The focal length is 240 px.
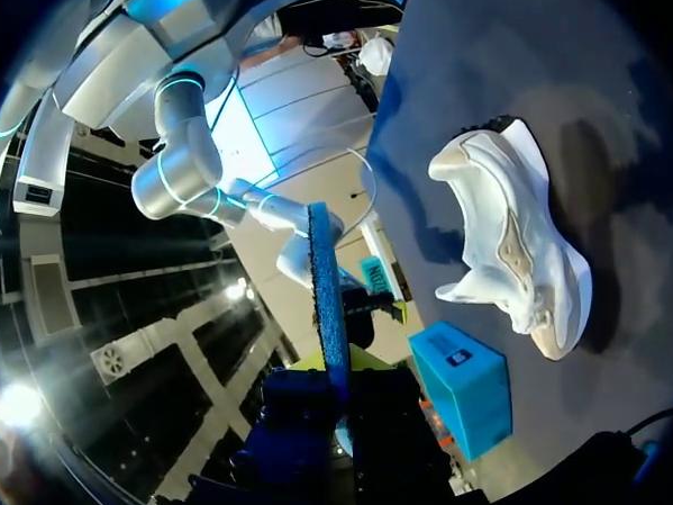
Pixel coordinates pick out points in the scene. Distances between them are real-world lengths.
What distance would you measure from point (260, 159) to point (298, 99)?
928 mm

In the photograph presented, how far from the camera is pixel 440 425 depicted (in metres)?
2.219

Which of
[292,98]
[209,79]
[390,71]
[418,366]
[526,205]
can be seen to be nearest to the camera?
[526,205]

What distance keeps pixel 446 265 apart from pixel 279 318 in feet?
7.132

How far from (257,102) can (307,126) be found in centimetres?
63.9

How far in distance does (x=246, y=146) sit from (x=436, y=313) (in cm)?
176.7

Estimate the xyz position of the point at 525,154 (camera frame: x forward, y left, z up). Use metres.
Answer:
(0.168, -0.190, 0.100)

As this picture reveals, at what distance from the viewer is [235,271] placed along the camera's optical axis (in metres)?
6.232

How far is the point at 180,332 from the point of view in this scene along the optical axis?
3.946m

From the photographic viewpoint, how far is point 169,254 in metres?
4.340

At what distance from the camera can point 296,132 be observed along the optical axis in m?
2.126

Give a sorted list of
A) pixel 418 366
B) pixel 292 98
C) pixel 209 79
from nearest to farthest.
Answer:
pixel 209 79 → pixel 418 366 → pixel 292 98

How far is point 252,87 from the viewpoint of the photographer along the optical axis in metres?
2.040

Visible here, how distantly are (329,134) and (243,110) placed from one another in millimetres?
877

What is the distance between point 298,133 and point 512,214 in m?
2.341

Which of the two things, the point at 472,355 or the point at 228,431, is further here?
the point at 228,431

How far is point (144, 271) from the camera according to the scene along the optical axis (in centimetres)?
352.2

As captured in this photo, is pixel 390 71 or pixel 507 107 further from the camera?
pixel 390 71

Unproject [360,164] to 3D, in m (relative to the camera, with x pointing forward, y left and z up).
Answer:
(2.142, -0.221, 0.832)

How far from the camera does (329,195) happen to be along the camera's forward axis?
2164 millimetres

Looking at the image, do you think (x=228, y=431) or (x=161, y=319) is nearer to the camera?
(x=161, y=319)

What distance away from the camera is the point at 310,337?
250.5cm

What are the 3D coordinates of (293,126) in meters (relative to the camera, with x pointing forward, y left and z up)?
(2.121, 0.433, 1.261)
